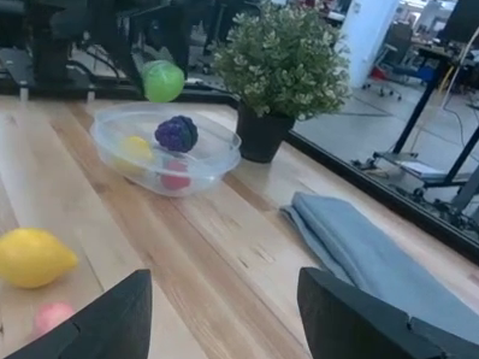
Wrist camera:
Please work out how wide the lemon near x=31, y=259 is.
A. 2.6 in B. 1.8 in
B
